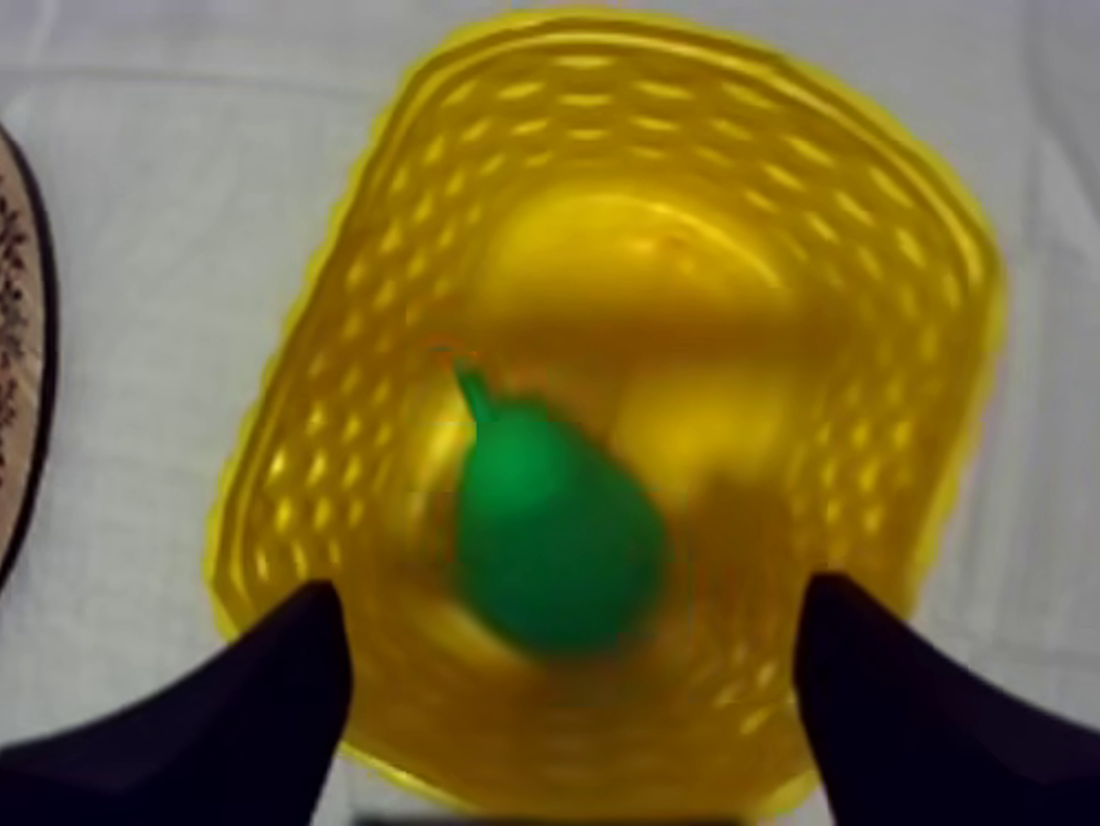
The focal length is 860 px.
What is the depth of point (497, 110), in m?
0.245
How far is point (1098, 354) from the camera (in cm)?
32.1
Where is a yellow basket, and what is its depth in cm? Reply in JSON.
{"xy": [646, 218], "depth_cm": 31.1}
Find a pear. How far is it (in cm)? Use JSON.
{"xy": [558, 532], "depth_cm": 27.0}
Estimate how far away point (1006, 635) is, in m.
0.311
